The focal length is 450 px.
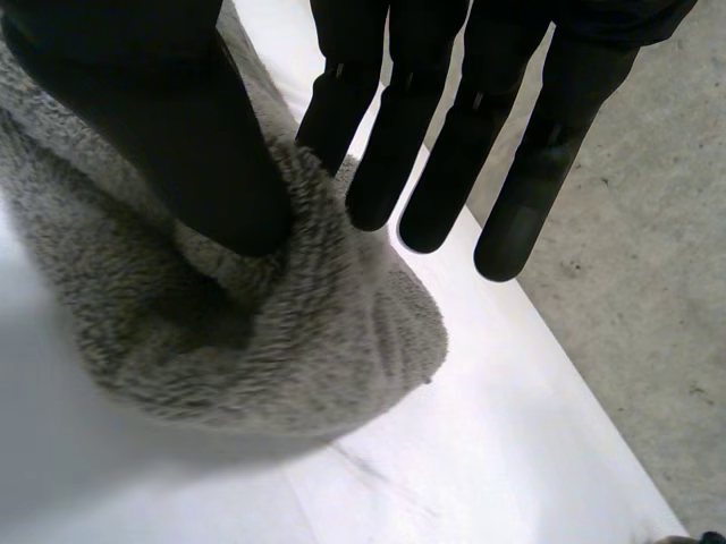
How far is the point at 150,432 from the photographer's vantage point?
0.14m

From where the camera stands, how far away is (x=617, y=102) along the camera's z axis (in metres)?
0.56

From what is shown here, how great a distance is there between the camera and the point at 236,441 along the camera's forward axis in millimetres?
165
